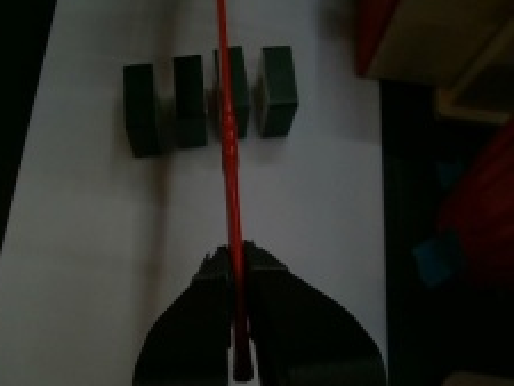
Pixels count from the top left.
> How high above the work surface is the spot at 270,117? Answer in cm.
It's 2.5 centimetres up.
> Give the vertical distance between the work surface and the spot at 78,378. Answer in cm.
It's 0.0 centimetres up.
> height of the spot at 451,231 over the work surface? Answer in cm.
It's 1.7 centimetres up.
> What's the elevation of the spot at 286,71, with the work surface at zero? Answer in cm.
Its height is 3.9 centimetres.
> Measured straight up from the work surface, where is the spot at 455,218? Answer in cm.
It's 2.4 centimetres up.
